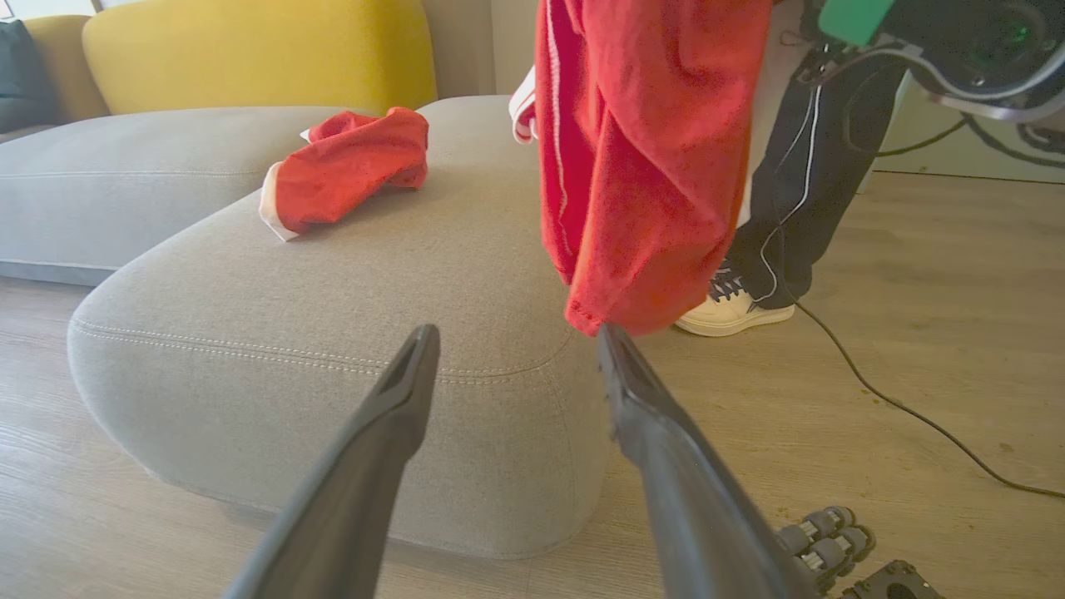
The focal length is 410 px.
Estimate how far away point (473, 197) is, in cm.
49.5
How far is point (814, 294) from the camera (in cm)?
95.3
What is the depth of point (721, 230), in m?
0.17
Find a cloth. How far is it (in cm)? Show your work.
Pixel: (364, 155)
Opposite edges: (260, 199), (427, 131)
Size in the image = √((427 - 260)² + (199 - 131)²) = 180 px
Real size ≈ 18.7 cm
Distance from the camera = focal length · real size / size in the image = 410 · 18.7 / 180 = 42.6 cm
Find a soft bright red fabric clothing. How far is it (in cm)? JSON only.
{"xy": [649, 63], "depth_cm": 13.5}
